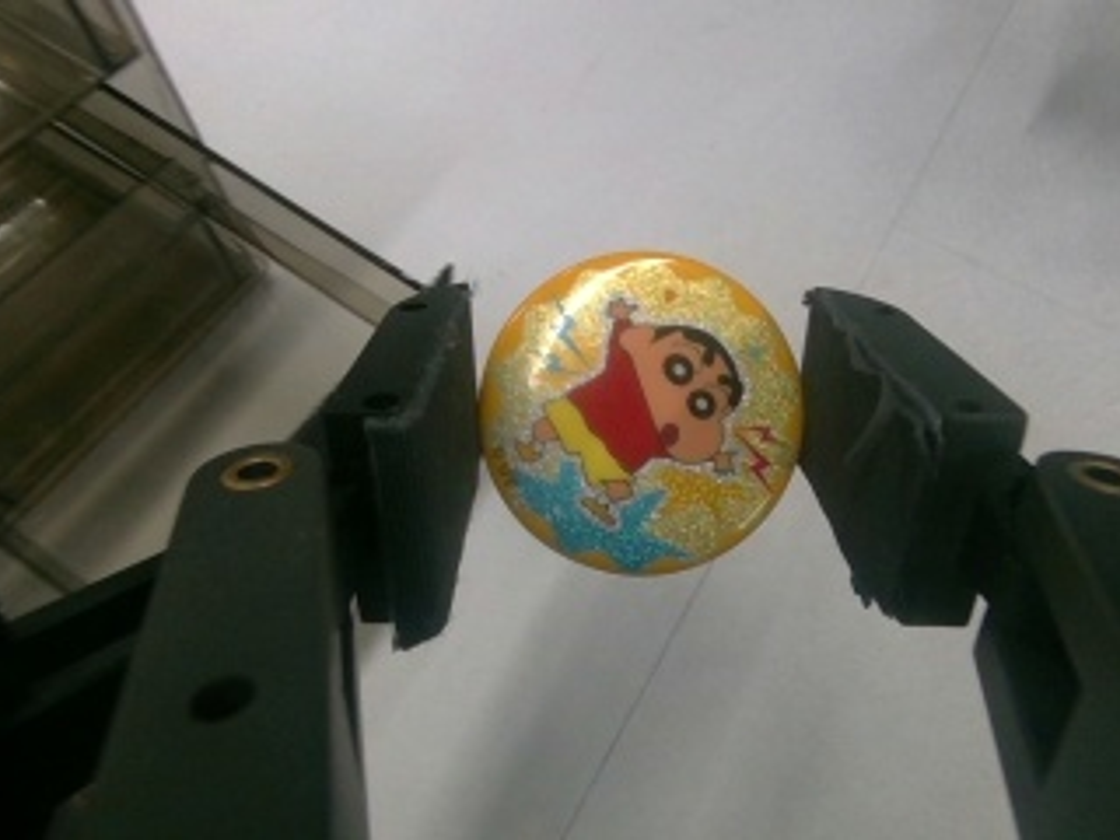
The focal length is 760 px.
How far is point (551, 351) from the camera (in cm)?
9.4
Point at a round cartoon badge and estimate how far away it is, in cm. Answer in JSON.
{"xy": [642, 411], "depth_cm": 9.2}
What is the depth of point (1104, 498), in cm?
6.8
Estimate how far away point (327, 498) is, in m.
0.071
